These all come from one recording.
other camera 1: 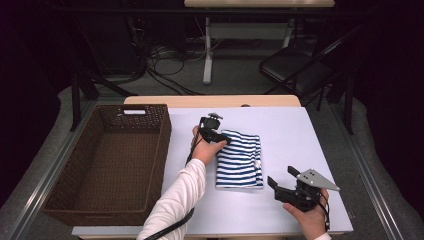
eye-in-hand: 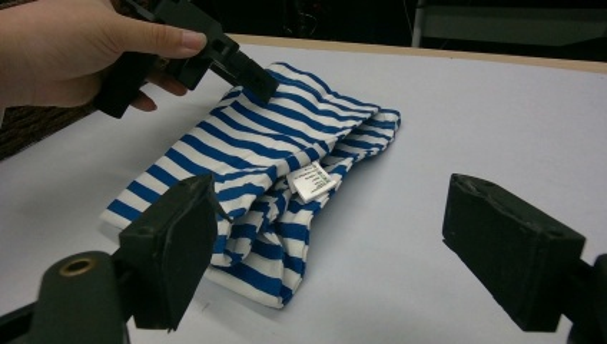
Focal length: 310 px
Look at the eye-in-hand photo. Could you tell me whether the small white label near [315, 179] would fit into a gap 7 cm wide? Yes
